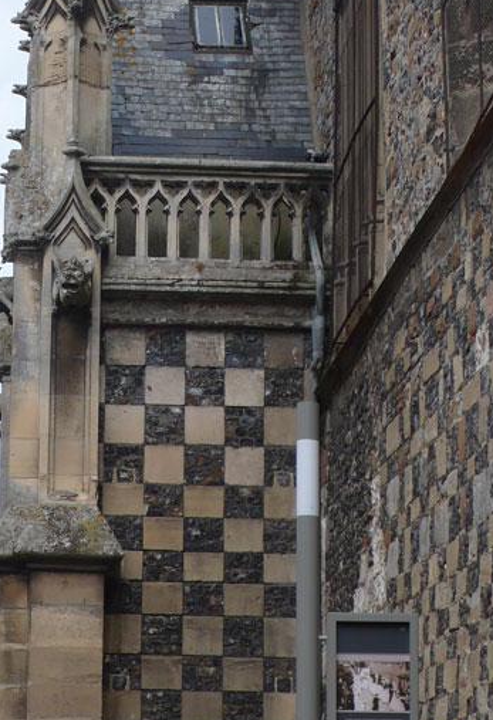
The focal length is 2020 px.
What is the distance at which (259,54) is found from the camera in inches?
762

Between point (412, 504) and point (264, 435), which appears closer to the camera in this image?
point (412, 504)

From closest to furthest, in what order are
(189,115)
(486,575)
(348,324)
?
(486,575)
(348,324)
(189,115)

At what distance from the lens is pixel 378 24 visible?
1481cm

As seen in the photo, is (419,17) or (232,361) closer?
(419,17)

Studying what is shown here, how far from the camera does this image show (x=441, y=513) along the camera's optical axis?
1128 centimetres

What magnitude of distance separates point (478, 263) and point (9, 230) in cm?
689

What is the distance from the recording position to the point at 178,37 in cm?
1948

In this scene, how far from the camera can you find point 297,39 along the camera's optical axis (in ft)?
64.7

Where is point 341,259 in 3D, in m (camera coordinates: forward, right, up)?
(16.03, 0.76, 0.80)

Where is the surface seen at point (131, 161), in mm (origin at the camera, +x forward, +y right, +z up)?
(16631, -947, 1636)

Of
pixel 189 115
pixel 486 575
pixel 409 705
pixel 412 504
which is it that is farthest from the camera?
pixel 189 115

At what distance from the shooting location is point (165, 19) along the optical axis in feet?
64.9

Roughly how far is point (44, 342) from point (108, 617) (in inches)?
88.4

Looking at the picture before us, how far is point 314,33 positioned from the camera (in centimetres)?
1906

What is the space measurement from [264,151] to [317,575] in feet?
34.6

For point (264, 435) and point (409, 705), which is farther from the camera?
point (264, 435)

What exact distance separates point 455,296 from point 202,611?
580 centimetres

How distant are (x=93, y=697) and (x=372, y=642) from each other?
7.67 m

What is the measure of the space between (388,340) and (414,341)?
93 cm

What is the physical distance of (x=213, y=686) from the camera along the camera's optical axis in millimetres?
15942

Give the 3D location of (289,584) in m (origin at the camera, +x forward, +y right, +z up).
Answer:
(16.23, 0.34, -1.80)

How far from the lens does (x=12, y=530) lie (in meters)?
15.6
